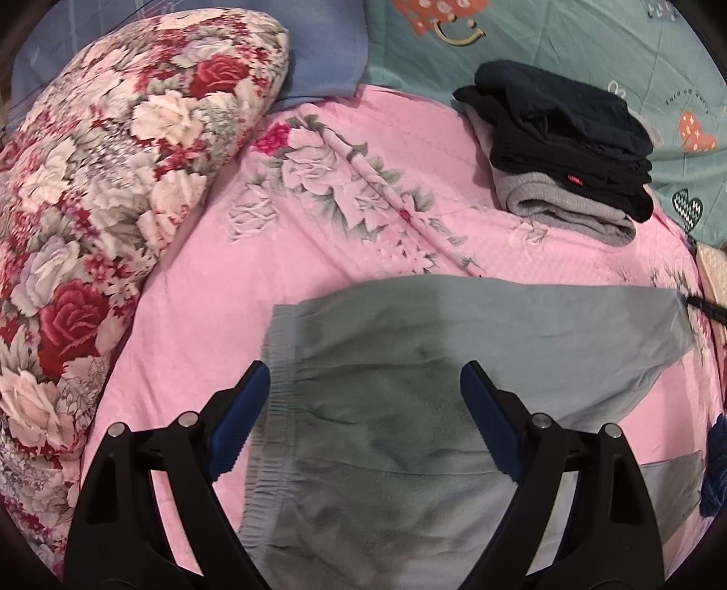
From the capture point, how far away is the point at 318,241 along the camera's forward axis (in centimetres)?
23.4

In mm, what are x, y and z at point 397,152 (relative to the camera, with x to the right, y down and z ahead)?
(41, -162, 302)

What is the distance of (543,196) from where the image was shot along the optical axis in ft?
0.750

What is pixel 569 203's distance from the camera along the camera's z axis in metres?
0.227

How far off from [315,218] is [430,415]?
7.44 inches

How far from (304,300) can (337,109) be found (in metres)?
0.287

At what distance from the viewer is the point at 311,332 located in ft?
0.611

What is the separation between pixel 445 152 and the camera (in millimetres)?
305

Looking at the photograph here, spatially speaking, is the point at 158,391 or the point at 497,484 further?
the point at 158,391

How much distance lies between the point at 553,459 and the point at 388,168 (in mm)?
296

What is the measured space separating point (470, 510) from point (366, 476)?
0.075m

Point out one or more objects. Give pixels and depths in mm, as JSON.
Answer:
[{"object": "pink bedspread", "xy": [318, 228], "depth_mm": 239}, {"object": "grey pants", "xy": [409, 409], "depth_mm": 167}]

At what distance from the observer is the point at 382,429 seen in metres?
0.160

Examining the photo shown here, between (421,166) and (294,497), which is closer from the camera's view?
(294,497)

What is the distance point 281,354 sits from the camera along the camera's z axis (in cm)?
18.1

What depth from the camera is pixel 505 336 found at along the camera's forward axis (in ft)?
0.669

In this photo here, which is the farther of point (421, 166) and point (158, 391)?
point (421, 166)

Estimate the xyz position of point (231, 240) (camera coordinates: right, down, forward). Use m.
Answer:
(-0.119, -0.044, 0.231)
